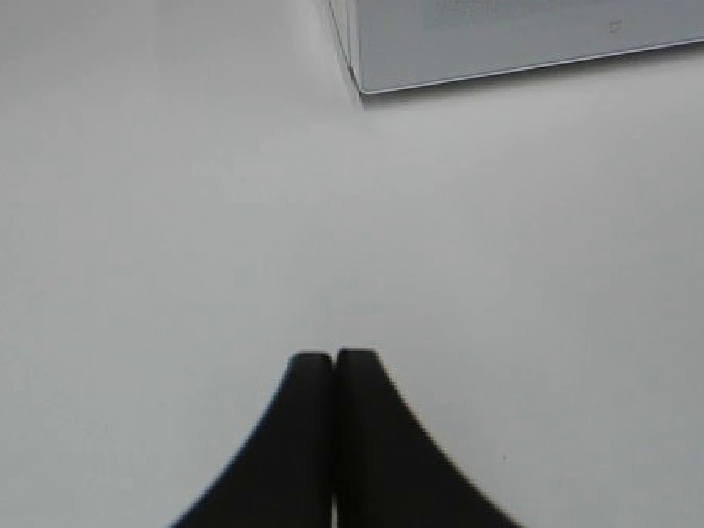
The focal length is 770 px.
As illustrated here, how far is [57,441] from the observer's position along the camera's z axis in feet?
1.31

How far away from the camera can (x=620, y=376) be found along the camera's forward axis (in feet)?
1.32

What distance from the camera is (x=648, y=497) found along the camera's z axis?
0.36 metres

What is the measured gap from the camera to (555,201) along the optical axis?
18.70 inches

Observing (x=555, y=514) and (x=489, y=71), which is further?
(x=489, y=71)

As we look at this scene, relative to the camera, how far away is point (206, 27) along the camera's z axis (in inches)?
24.24

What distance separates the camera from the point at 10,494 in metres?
0.39

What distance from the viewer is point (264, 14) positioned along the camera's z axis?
621mm

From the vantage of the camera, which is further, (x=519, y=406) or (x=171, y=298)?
(x=171, y=298)

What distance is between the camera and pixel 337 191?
1.616 ft

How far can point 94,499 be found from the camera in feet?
1.25

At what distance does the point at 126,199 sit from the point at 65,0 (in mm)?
261

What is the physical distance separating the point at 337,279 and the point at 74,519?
0.18 m

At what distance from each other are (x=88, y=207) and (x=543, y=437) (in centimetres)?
31.1

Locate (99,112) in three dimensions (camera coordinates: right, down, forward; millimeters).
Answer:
(-186, -112, 559)

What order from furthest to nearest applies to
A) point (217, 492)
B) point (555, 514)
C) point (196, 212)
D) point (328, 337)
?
1. point (196, 212)
2. point (328, 337)
3. point (555, 514)
4. point (217, 492)

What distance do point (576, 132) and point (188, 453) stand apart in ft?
1.03

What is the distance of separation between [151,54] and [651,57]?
0.38 meters

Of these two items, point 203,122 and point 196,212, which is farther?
point 203,122

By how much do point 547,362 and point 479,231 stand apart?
93 millimetres

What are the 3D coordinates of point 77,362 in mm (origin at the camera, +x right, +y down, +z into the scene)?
(-151, 54, 428)

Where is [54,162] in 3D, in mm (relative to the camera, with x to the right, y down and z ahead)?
(-206, -71, 529)

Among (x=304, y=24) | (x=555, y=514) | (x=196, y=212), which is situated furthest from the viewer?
(x=304, y=24)
